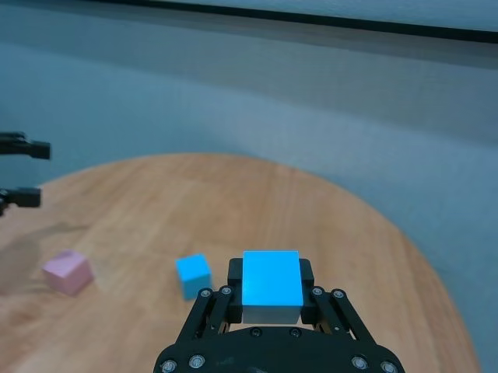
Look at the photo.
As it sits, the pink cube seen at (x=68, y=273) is 31 mm tall.
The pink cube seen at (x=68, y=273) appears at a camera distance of 299 mm.
